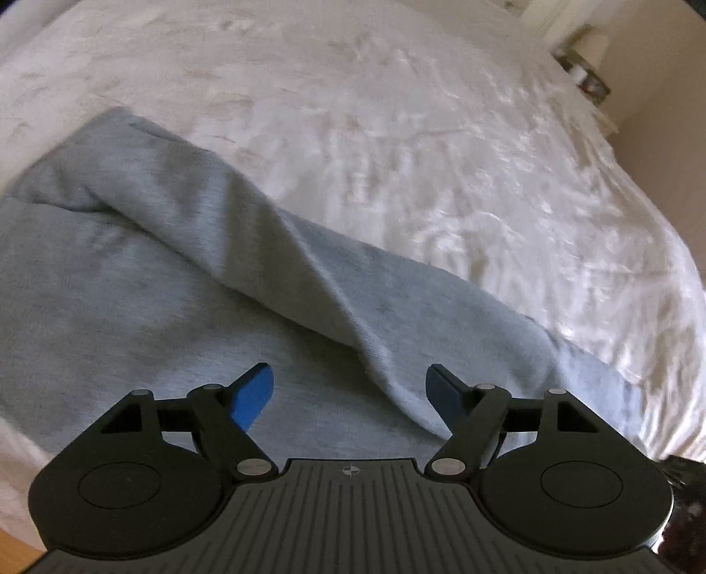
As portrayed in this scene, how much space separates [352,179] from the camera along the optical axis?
32.0 centimetres

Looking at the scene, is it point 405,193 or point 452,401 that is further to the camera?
point 405,193

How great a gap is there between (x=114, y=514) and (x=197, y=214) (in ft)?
0.728

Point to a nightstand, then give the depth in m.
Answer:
[582,71], 1.082 m

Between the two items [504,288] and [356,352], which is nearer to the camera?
[356,352]

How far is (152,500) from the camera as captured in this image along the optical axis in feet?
0.146

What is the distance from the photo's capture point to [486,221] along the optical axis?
0.362 meters

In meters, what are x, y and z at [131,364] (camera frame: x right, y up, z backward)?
(-0.151, -0.047, -0.185)

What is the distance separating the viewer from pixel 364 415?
0.232 metres

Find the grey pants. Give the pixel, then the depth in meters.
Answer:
[146, 274], 0.212 meters

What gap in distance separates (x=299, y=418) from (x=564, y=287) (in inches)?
14.73

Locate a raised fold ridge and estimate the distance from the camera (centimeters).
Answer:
(305, 282), 22.2 centimeters

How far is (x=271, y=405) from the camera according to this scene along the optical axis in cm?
21.3

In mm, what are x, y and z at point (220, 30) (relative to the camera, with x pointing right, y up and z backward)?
(-213, 427, -369)

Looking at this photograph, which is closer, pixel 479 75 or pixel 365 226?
pixel 365 226

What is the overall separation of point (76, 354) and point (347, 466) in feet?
0.729

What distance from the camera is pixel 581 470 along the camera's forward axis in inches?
1.98

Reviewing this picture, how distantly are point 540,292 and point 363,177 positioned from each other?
0.819 ft

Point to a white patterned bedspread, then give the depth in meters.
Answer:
(419, 146), 0.376 meters

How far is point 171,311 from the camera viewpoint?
8.30 inches

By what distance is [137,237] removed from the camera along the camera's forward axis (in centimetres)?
21.7
